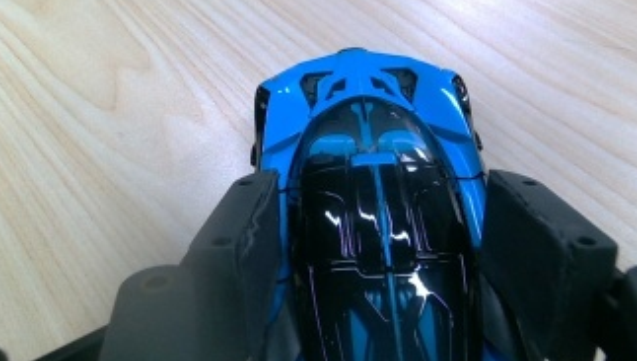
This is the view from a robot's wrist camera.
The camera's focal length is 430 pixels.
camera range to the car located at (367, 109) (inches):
4
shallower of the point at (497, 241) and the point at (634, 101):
point at (497, 241)
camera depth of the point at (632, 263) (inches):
5
